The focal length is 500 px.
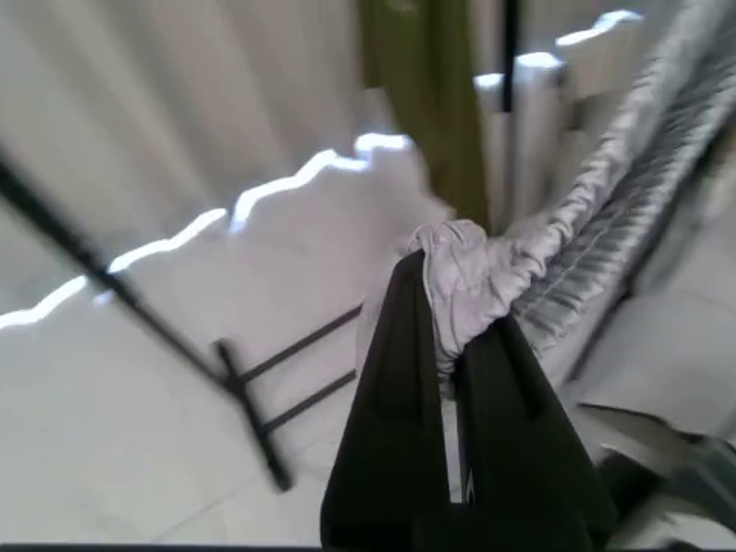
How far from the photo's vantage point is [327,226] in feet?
4.687

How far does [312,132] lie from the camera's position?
4.927 feet

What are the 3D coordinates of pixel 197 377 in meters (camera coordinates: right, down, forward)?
(-0.407, 0.245, 1.213)

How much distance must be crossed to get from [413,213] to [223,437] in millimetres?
749

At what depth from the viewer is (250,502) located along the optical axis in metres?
1.019

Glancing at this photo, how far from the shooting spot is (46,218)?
619mm

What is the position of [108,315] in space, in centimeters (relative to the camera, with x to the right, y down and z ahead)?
(-70.0, 10.6, 137.9)

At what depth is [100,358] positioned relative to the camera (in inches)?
51.06

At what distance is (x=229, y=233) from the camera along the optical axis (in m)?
1.478

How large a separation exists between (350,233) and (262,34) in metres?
0.545

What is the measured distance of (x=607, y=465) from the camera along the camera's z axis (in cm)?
70.7

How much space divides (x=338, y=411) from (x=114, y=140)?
2.797 ft

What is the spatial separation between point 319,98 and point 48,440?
3.607ft

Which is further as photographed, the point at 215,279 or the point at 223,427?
the point at 215,279

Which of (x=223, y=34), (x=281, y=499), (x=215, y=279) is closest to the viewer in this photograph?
(x=281, y=499)

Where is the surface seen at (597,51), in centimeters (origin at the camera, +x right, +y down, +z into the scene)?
(48.2, -47.2, 102.4)

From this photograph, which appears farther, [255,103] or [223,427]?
[255,103]

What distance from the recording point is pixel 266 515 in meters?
0.998

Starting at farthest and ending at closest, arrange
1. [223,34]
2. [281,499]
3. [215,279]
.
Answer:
1. [215,279]
2. [223,34]
3. [281,499]

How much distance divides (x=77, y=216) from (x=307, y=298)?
25.19 inches

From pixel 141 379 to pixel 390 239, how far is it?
0.713 m

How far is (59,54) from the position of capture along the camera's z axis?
1069 mm

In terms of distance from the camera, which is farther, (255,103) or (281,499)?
(255,103)
